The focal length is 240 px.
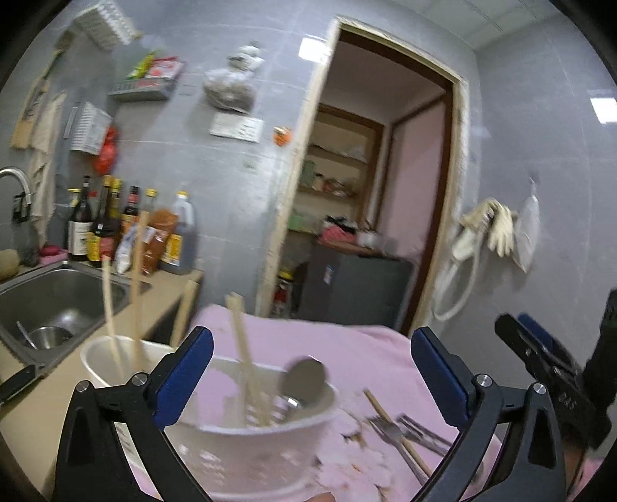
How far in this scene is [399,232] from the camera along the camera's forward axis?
160.9 centimetres

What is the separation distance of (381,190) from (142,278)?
1921 millimetres

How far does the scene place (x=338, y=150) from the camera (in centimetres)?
206.7

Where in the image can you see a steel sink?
[46, 301]

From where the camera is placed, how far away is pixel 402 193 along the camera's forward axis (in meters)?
1.65

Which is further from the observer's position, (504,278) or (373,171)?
(373,171)

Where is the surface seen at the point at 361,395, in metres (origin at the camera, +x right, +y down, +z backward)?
(0.080, 0.211, -0.322)

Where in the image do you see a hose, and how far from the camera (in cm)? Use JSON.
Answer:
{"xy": [476, 258], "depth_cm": 77.5}

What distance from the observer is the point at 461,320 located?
880mm

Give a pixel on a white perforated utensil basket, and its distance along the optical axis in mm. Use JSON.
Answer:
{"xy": [266, 436], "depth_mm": 106}

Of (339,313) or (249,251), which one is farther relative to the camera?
(339,313)

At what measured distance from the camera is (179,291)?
542 millimetres

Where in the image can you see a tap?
[25, 182]

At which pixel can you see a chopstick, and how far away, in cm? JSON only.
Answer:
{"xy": [386, 417], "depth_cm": 27.2}

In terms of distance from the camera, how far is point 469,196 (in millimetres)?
889

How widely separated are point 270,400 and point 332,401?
56mm

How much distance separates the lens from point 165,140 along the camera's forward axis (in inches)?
25.14

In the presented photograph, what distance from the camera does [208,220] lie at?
0.73m

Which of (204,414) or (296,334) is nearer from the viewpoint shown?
(204,414)

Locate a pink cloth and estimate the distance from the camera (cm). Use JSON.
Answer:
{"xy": [366, 348], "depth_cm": 46.5}

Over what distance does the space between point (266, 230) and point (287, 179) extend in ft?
0.61

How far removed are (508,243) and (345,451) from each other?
85.3cm

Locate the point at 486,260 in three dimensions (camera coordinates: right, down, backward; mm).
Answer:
(743, -2, -796)
